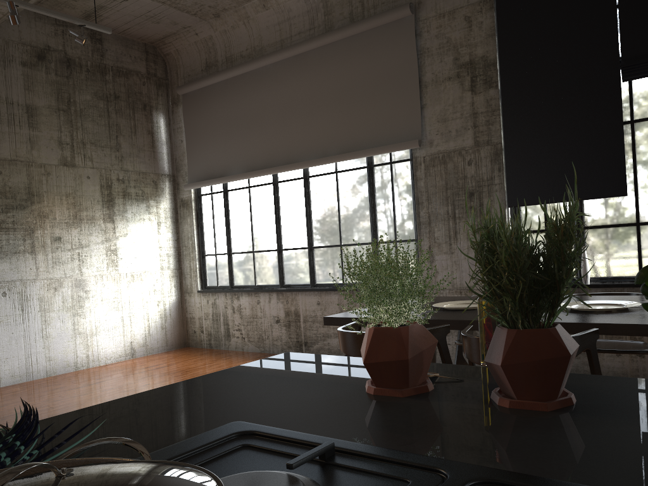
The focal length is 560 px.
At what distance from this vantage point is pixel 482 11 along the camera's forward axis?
644 cm

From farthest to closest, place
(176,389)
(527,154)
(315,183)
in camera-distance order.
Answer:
(315,183)
(527,154)
(176,389)

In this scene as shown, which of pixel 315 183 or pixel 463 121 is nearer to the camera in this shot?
pixel 463 121

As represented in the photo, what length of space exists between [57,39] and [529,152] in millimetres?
6864

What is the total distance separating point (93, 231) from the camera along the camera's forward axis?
861cm

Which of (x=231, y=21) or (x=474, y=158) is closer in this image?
(x=474, y=158)

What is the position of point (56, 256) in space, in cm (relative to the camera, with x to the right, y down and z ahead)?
(-388, -7, 813)

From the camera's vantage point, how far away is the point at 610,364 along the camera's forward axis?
19.1 ft

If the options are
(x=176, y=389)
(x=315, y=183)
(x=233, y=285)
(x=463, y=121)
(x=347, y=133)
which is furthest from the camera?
(x=233, y=285)

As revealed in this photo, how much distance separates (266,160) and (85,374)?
4061 mm

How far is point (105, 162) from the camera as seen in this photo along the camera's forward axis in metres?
8.83

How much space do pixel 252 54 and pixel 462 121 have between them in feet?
12.2

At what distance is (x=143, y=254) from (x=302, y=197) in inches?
117

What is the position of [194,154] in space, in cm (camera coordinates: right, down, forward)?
(-219, -181, 951)

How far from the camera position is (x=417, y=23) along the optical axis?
6936 millimetres

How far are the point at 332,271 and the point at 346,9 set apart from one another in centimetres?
358

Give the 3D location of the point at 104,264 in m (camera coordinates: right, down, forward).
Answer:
(-3.42, 0.05, 8.74)

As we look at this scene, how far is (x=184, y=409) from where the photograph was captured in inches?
38.0

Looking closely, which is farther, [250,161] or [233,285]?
[233,285]

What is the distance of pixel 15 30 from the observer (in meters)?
7.81

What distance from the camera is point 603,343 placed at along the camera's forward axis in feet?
15.6

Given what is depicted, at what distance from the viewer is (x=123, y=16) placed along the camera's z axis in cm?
848

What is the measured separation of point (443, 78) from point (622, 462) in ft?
22.0
